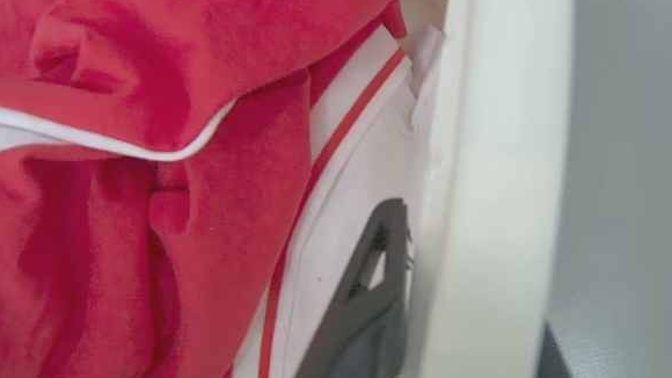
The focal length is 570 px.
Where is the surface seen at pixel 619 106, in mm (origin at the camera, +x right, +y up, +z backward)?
(108, 32, -201)

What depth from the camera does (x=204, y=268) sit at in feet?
0.551

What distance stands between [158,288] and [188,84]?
0.069 meters

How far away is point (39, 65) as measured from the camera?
0.170 metres

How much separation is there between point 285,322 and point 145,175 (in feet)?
0.218

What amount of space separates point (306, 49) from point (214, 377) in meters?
0.110

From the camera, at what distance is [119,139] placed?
14.6 cm

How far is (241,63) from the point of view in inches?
5.61

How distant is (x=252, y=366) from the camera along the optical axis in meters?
0.199

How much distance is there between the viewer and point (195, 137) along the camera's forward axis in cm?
14.5

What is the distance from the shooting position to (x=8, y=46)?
0.239m

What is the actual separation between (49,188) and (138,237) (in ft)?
0.089

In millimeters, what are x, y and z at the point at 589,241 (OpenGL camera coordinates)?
(97, -20, -205)

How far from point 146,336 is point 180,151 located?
6.7cm

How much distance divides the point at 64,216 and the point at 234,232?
0.146 feet

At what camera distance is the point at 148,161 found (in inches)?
6.71

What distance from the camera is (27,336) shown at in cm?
16.9

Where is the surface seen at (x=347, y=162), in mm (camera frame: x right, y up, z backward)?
(4, 9, -184)
